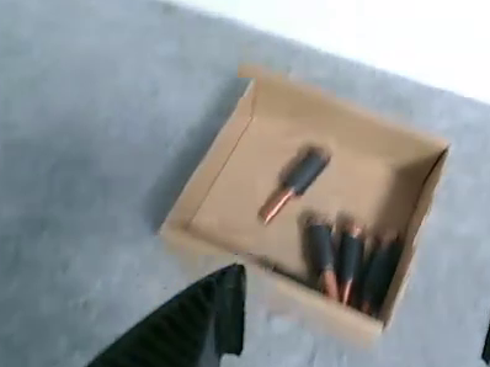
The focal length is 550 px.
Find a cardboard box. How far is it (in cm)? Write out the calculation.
Position in the image: (379, 179)
Opposite edges: (266, 296), (349, 104)
Span in pixels = √((349 - 266)² + (296 - 104)²) = 209 px
Actual span ≈ 15.2 cm
Distance from the camera = focal length · actual span / span in pixels = 550 · 15.2 / 209 = 40.0 cm
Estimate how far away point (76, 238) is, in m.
0.393
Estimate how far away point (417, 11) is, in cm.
44.3
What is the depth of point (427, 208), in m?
0.373
